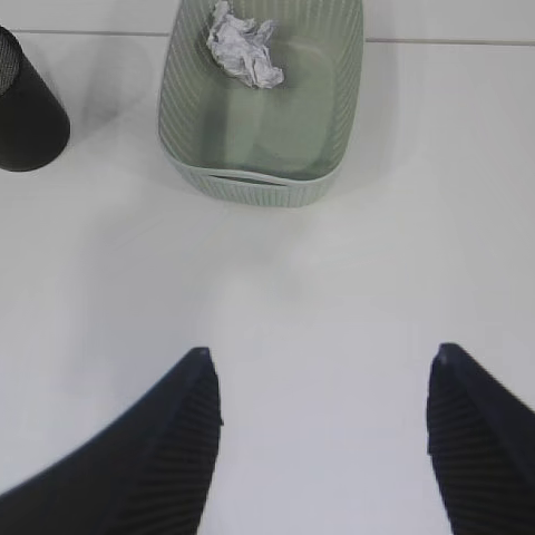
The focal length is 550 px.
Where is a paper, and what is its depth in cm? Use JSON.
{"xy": [239, 45], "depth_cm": 48.8}
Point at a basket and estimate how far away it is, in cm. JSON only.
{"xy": [265, 147], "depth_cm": 52.0}
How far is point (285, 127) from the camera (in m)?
0.528
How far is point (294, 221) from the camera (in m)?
0.501
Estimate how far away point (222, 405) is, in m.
0.449
